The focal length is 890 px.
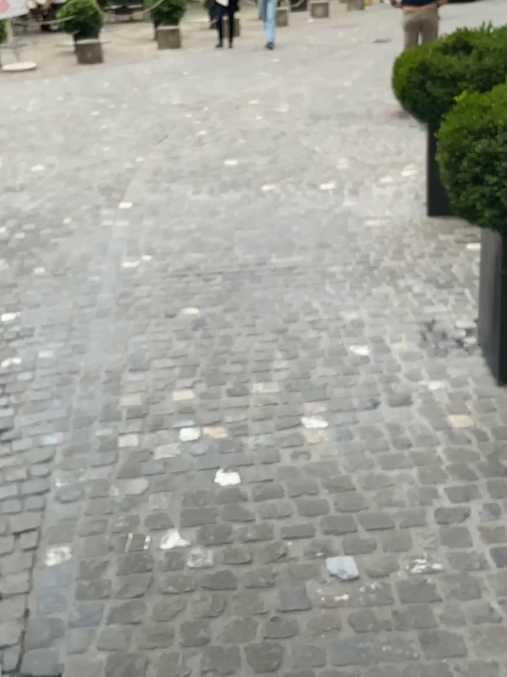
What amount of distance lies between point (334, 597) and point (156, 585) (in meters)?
0.49

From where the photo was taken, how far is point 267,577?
251 centimetres

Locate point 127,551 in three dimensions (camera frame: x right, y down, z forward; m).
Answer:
(-0.37, 0.63, 2.66)

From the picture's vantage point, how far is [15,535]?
276 cm

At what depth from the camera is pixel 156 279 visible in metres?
4.94

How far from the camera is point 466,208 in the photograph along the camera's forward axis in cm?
328

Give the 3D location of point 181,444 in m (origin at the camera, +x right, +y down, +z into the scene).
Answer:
(-0.26, 0.38, 3.25)

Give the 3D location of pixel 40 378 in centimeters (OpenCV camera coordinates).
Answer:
(-93, 17, 383)

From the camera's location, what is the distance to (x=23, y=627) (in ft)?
7.77

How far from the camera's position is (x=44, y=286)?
491 cm

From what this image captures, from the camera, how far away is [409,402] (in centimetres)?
343

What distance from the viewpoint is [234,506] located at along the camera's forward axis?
9.35 feet

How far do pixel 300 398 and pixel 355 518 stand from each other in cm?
84

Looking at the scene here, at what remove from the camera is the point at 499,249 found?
3.30m
